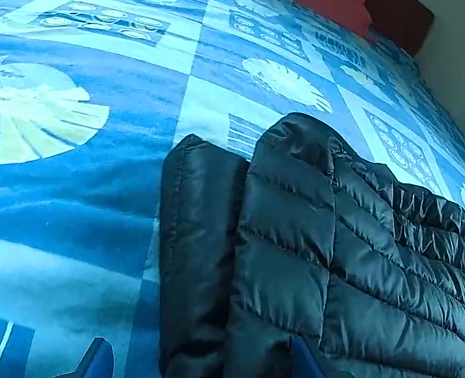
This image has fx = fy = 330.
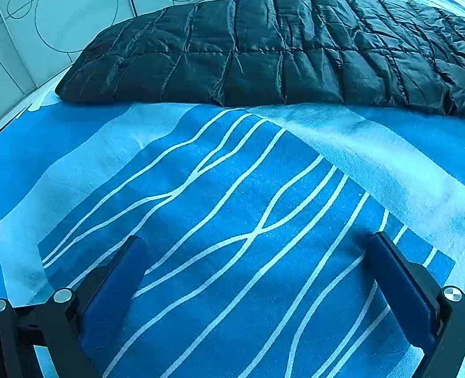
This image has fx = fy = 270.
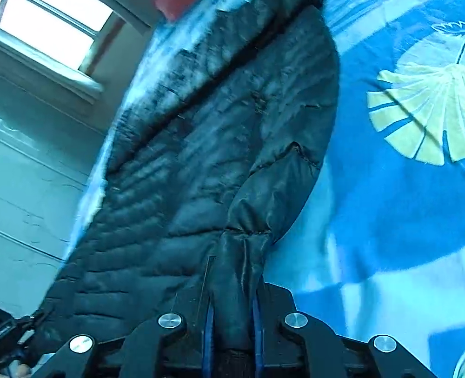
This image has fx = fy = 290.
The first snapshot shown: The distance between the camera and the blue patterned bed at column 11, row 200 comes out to 15.1 centimetres.
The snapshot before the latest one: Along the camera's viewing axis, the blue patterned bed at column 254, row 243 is 9.9 centimetres out.
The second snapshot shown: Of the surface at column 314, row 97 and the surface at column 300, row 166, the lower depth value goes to the surface at column 300, row 166.
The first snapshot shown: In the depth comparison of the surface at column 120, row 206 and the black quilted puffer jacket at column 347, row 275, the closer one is the black quilted puffer jacket at column 347, row 275.
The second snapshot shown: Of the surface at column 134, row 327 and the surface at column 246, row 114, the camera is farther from the surface at column 246, row 114.
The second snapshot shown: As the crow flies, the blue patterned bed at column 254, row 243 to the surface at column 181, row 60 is 13.6 centimetres.
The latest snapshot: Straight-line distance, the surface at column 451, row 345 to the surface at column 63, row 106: 301.9 centimetres.
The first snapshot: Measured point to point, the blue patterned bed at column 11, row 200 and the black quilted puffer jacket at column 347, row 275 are 18.4 centimetres apart.
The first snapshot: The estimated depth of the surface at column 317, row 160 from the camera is 20.3 centimetres.
